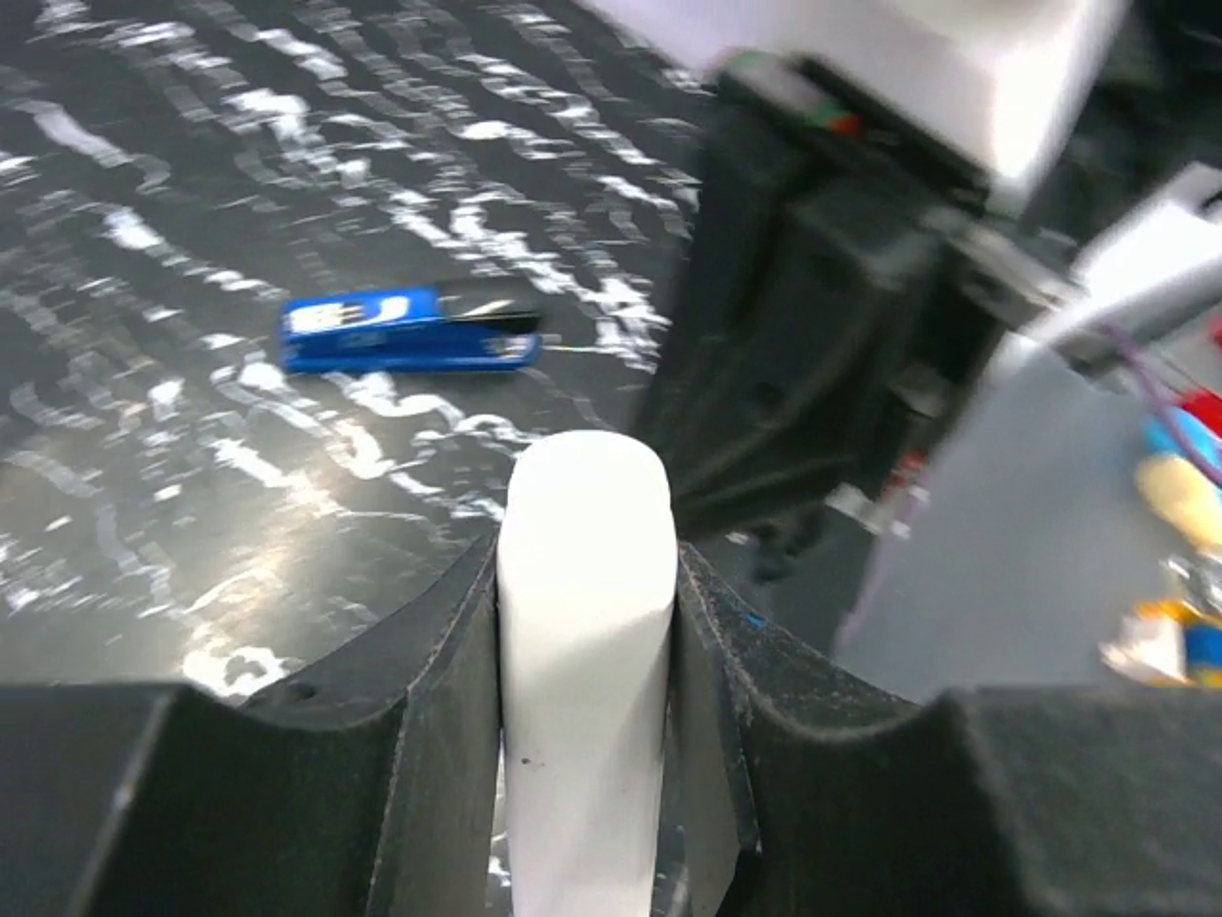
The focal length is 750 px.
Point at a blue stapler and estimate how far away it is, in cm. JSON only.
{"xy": [464, 325], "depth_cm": 42.3}
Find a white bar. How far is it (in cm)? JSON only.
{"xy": [587, 553], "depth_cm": 11.0}
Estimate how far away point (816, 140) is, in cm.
13.4
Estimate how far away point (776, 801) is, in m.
0.062
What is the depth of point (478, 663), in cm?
10.6
